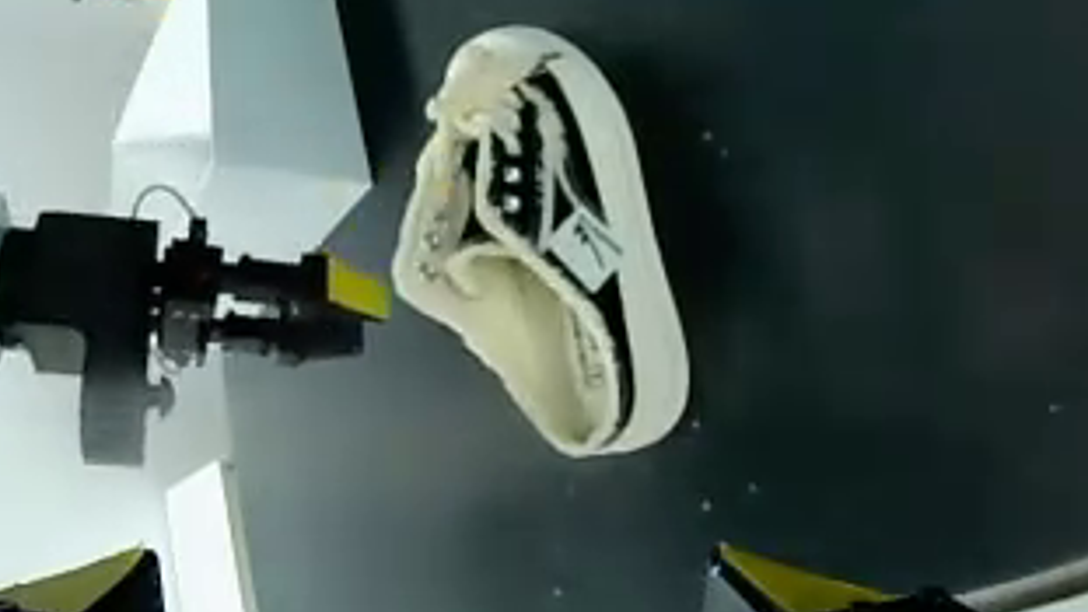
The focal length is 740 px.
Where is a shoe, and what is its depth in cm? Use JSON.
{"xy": [550, 264], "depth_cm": 33.6}
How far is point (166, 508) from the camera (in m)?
1.610
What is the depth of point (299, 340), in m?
0.374
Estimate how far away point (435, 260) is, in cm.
38.5
